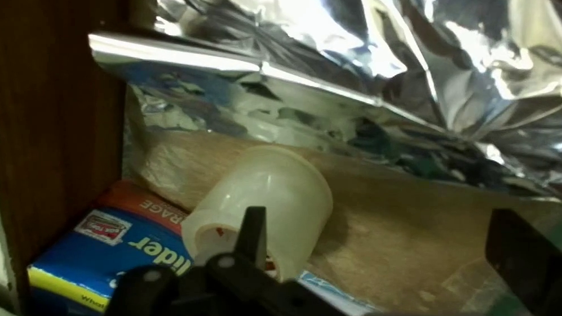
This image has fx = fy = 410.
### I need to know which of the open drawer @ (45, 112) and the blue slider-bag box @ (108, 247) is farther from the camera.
blue slider-bag box

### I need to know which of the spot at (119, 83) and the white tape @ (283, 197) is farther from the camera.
spot at (119, 83)

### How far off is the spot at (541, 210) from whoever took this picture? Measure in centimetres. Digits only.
17.0

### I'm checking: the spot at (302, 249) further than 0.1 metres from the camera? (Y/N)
Y.

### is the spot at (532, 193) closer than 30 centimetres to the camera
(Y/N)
Y.

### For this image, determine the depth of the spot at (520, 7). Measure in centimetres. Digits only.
13.1

